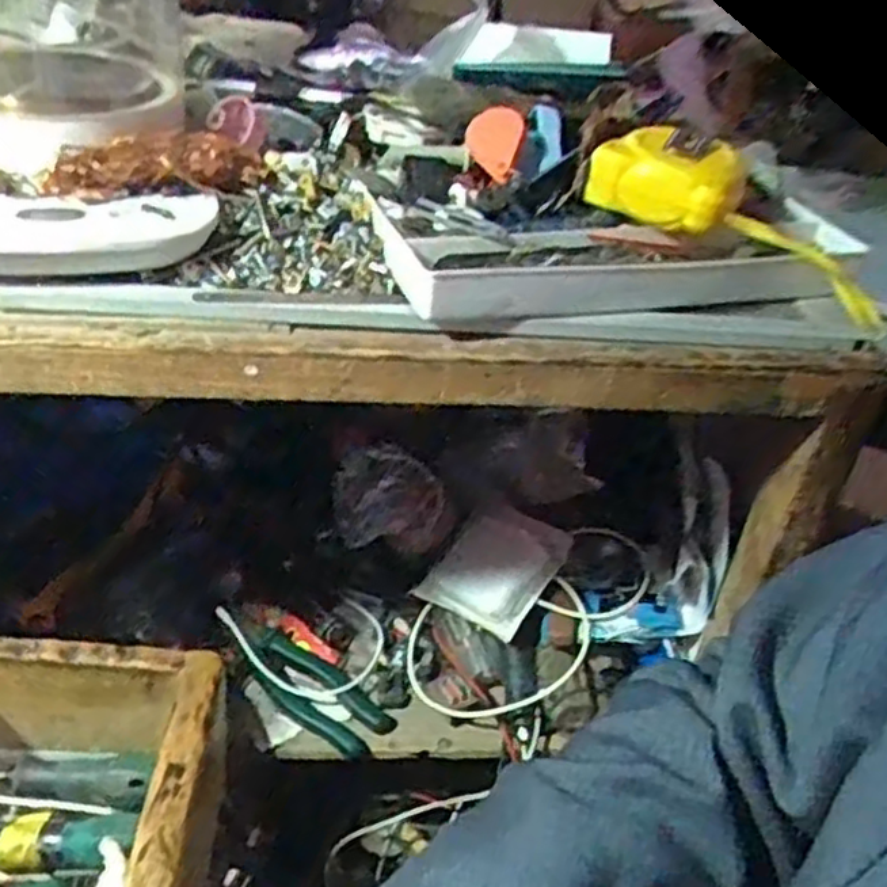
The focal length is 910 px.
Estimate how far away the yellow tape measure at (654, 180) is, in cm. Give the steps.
Edge pixels: (590, 156), (740, 203)
True size across the line of sight ≈ 9.2 cm
Size in the image = √((740 - 590)² + (203 - 156)²) = 157 px
Distance = focal length × true size / size in the image = 910 × 9.2 / 157 = 53.3 cm
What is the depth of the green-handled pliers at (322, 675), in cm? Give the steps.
Edge pixels: (233, 618), (378, 734)
True size across the line of sight ≈ 15.4 cm
Size in the image = √((378 - 233)² + (734 - 618)²) = 186 px
Distance = focal length × true size / size in the image = 910 × 15.4 / 186 = 75.3 cm
